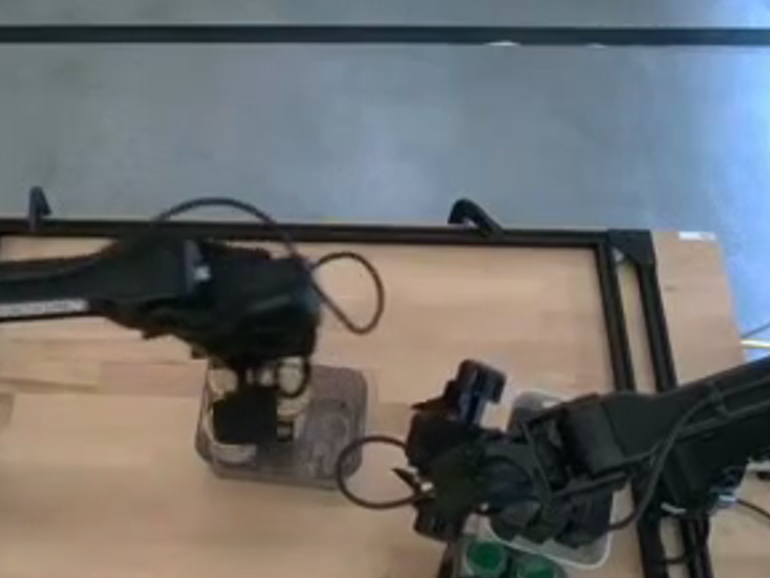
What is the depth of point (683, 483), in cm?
91.3
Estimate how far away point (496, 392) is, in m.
0.854
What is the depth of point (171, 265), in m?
0.664
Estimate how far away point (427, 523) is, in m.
0.827
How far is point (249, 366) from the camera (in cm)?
80.9
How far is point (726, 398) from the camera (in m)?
0.679
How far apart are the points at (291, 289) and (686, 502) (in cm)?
52.9
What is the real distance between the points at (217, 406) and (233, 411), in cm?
1.9
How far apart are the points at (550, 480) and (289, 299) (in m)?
0.267
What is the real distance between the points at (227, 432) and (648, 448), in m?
0.365
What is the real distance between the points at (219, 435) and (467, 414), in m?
0.251
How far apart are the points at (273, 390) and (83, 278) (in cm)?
23.7
